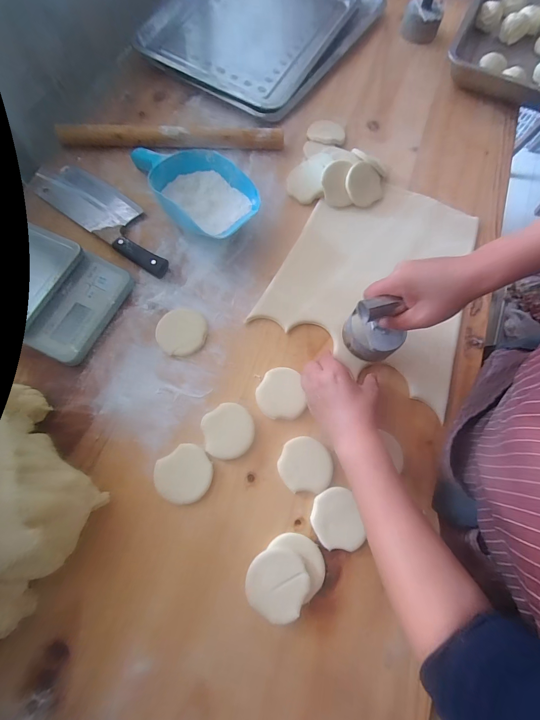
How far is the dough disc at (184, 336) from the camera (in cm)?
46.5
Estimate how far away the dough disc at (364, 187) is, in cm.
52.6
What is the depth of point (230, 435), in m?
0.42
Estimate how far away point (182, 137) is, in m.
0.55
